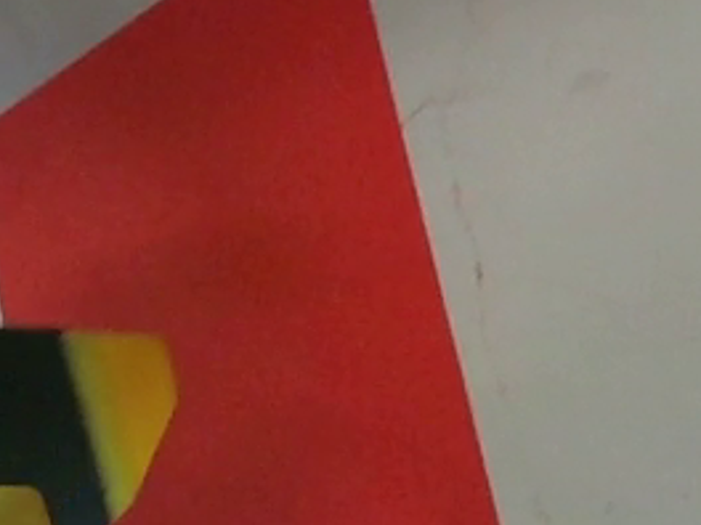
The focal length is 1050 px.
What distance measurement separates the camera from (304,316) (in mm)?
245

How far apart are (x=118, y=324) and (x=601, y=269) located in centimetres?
16.8

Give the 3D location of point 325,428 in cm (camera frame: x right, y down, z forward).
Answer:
(-0.5, 3.7, 24.4)

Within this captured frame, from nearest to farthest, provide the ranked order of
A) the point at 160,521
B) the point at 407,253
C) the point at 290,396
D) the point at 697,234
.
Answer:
the point at 697,234 < the point at 407,253 < the point at 290,396 < the point at 160,521

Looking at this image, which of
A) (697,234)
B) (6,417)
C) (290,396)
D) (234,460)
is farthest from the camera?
(234,460)

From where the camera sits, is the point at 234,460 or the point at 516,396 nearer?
the point at 516,396

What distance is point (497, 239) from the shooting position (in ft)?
0.649

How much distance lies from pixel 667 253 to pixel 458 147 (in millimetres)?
50

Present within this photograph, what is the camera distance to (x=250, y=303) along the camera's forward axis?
25.9 centimetres

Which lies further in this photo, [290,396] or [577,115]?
[290,396]

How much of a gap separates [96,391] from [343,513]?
7.1cm

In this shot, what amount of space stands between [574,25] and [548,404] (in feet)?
0.230

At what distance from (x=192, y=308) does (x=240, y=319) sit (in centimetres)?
2.0

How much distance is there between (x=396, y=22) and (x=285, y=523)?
0.406 ft

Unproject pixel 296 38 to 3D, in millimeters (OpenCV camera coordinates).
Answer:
(-12, -50, 234)

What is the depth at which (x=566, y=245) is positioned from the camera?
0.185 meters

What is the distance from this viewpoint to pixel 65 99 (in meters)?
0.314

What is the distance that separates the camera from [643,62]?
168 mm

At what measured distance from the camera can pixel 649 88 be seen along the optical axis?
0.168m

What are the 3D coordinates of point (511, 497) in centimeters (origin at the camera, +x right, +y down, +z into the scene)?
(3.1, 4.5, 20.4)

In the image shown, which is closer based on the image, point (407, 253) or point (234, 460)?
point (407, 253)

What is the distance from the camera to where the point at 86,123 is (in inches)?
12.09

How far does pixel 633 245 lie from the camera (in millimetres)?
175
